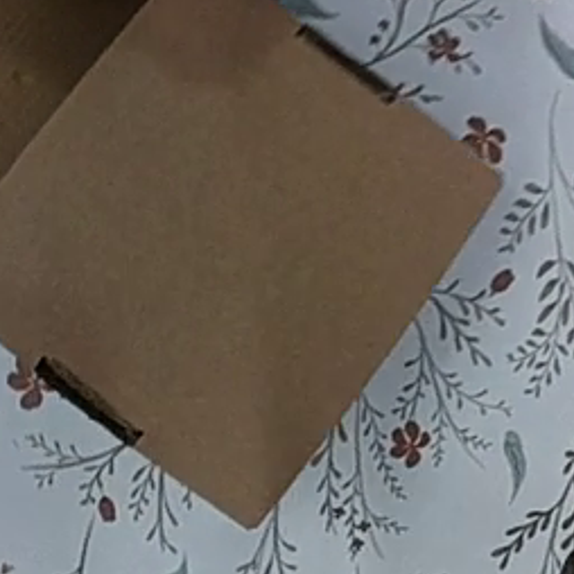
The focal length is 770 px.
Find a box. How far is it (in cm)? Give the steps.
Position in the image: (132, 168)
Opposite edges: (38, 364), (298, 22)
Size in pixels = sqrt((298 - 38)^2 + (364 - 22)^2) = 430 px
Physical size ≈ 10.6 cm
Depth = focal length * physical size / size in pixels = 770 * 10.6 / 430 = 19.0 cm
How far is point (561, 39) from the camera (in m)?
0.265
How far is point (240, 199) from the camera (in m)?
0.185
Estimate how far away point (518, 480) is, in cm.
24.3
